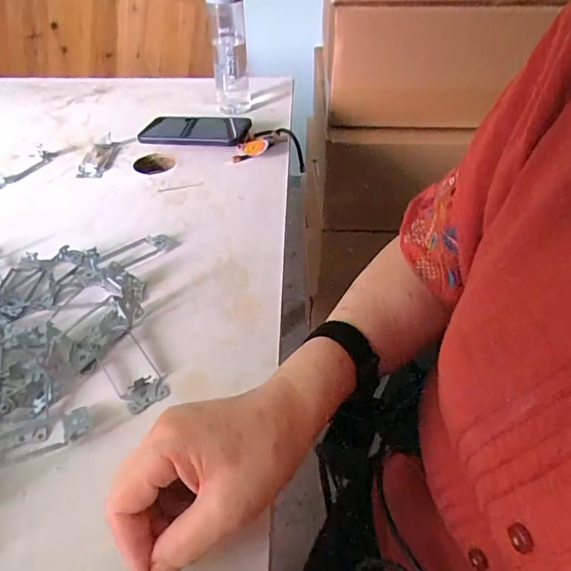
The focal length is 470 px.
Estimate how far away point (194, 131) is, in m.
0.719
